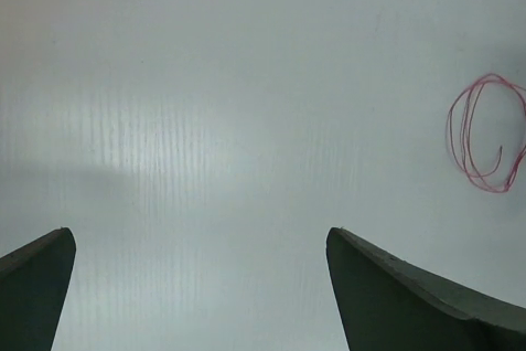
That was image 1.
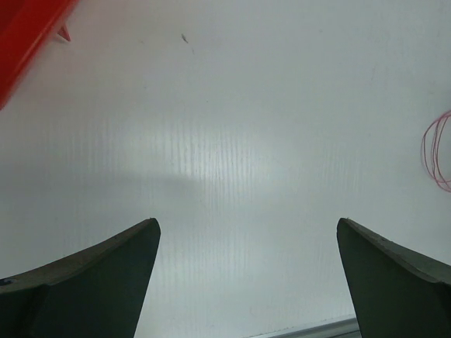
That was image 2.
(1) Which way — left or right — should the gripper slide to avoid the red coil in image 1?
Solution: Left.
